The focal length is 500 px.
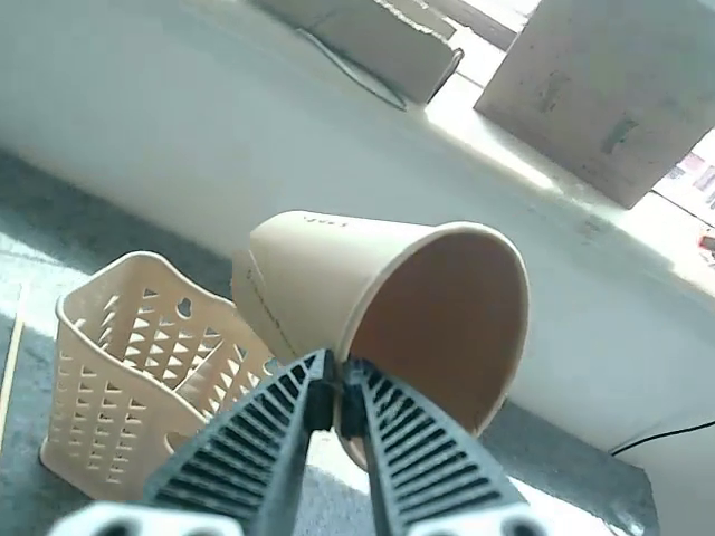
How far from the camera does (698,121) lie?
444mm

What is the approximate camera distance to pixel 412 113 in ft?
1.448

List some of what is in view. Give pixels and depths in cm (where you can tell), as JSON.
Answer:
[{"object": "basket", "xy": [111, 390], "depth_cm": 27.1}, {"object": "paper cup", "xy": [325, 280]}]

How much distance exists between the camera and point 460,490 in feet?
0.276

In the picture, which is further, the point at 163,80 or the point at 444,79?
the point at 163,80

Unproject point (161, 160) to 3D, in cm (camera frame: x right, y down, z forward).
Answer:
(-21.4, -11.1, 51.9)

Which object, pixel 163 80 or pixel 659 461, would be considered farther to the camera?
pixel 659 461

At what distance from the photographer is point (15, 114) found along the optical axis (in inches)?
20.24

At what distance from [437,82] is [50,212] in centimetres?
37.5

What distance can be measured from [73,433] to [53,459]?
4.1 cm

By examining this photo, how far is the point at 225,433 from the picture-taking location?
0.314 feet

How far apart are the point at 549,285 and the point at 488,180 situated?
0.456 feet

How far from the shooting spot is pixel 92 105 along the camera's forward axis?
49.4 centimetres

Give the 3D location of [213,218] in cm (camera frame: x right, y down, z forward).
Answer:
(-17.1, -5.5, 55.0)

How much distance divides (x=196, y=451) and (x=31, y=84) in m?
0.543

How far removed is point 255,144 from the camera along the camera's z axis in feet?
1.605

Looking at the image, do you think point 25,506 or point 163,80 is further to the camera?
point 163,80

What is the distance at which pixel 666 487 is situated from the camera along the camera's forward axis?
62.6 centimetres
